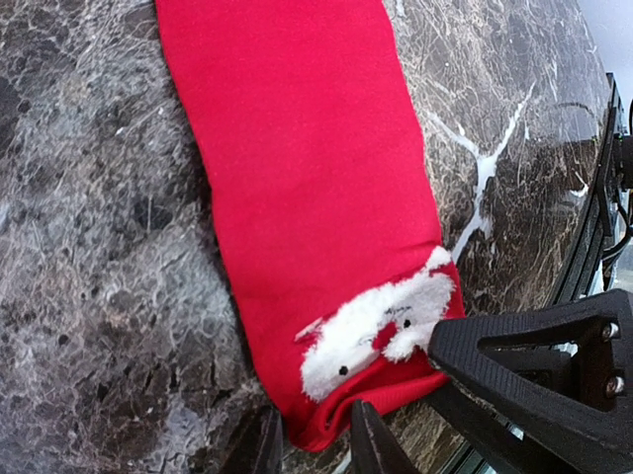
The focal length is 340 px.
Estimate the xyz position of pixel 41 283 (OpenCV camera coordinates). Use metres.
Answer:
(-0.065, 0.011, 0.065)

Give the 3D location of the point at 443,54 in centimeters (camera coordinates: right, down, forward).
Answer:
(5.9, -8.1, 12.6)

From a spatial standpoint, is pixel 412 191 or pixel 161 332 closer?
pixel 161 332

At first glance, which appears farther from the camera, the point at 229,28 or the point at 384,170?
the point at 384,170

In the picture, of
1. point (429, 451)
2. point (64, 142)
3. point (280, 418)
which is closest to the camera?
point (64, 142)

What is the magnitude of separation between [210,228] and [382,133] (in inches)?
2.34

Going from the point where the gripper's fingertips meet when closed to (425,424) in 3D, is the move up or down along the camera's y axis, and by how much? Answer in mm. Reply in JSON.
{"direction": "down", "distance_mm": 32}

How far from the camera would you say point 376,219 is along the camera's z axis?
0.330ft

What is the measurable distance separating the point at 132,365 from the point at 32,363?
2.8 cm

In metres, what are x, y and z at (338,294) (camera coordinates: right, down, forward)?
(0.009, 0.016, 0.096)

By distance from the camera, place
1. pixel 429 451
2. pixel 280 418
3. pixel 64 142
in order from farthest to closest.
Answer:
pixel 429 451 → pixel 280 418 → pixel 64 142

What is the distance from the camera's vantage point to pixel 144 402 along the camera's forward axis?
7.7 centimetres

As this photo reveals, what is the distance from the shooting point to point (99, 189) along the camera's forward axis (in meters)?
0.071

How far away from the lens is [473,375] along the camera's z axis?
87 millimetres

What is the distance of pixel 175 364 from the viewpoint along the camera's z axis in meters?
0.082

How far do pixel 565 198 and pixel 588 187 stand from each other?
76 mm

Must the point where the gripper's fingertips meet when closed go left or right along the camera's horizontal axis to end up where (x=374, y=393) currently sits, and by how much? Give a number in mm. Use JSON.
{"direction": "right", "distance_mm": 18}

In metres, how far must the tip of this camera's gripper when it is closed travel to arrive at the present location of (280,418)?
0.011

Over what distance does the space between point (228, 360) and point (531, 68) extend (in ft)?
0.783

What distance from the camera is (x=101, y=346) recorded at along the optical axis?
7.2 centimetres

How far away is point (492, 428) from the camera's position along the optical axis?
0.272ft

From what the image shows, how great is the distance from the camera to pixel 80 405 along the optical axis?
0.069m

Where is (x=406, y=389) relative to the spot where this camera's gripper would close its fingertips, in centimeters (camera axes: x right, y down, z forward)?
(2.9, -0.4, 0.7)

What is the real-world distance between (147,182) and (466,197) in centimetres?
12.1

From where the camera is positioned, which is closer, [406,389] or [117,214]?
[117,214]

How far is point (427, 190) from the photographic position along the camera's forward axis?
0.360 ft

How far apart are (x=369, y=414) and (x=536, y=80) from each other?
0.225 metres
